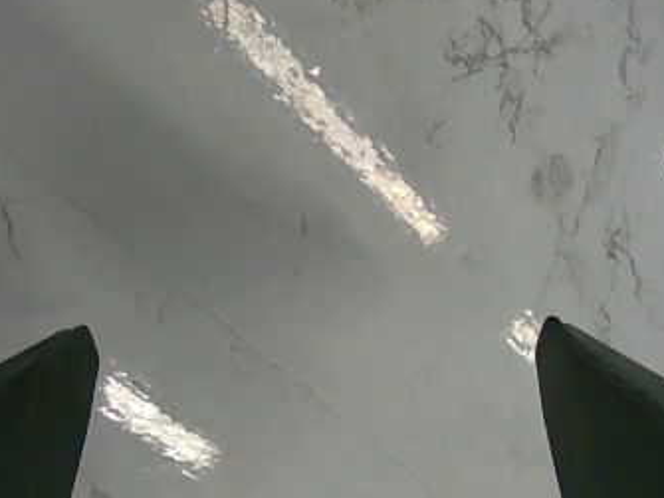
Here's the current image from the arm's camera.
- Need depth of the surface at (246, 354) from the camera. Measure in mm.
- Roughly 180mm.
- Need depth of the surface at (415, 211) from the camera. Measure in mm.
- Roughly 187mm.
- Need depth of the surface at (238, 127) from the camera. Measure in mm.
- Roughly 164mm.
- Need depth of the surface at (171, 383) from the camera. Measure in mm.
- Roughly 175mm.
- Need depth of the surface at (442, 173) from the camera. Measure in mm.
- Roughly 186mm.
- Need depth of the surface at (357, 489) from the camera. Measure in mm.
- Roughly 204mm.
